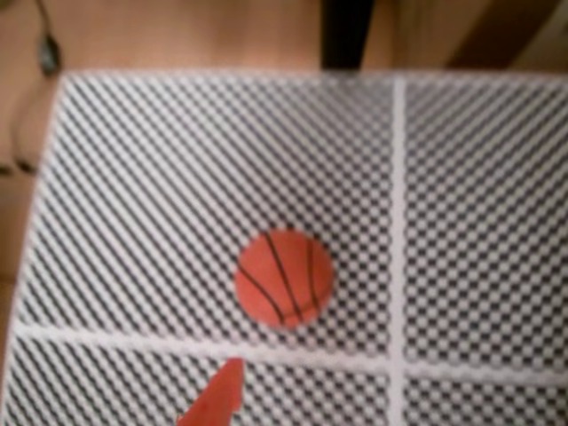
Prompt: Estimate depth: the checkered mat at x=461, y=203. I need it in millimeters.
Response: 210 mm

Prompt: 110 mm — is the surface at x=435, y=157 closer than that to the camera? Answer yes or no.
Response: no

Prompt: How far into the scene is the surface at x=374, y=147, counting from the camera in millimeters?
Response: 220 mm

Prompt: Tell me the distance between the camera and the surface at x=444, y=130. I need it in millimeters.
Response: 218 mm

